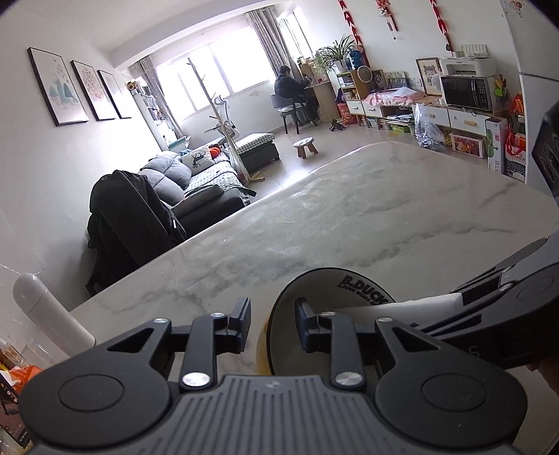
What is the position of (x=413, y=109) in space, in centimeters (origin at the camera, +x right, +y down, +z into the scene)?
(137.3, -127.4, 202.2)

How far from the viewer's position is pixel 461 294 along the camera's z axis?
0.412 ft

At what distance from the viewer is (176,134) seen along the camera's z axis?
421.6 cm

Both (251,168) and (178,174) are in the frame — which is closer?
(178,174)

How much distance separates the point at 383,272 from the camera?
0.872 ft

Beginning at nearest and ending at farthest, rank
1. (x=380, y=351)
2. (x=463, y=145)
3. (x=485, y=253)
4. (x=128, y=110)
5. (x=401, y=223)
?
(x=380, y=351)
(x=485, y=253)
(x=401, y=223)
(x=463, y=145)
(x=128, y=110)

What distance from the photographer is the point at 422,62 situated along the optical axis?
5.899 ft

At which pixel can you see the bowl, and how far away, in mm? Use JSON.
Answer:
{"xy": [317, 287], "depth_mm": 171}

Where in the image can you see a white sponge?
[419, 303]

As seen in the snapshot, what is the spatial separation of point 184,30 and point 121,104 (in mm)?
1526

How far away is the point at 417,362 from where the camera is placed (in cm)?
6.0

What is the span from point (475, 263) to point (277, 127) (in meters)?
4.77

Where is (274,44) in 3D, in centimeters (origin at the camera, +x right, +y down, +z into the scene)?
(3.0, -368.0, 385.4)

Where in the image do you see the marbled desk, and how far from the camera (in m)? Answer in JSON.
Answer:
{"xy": [349, 210], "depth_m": 0.386}

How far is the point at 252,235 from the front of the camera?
44.7cm

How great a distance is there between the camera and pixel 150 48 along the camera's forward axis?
8.732 ft

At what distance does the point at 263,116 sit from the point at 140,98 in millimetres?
2220

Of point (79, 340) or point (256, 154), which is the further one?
point (256, 154)

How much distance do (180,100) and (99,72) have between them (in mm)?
2234

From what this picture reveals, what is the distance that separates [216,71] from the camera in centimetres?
399.3
